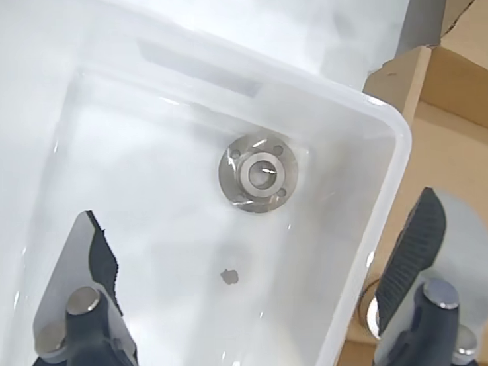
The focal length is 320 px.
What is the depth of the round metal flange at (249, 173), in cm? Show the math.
Real size: about 5.8 cm
Edge pixels: (218, 173), (297, 173)
Apparent size = 297 - 218 = 79 px
Depth = focal length * real size / apparent size = 320 * 5.8 / 79 = 23.5 cm
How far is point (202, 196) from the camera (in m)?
0.231
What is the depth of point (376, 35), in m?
0.239
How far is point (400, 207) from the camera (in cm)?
25.8
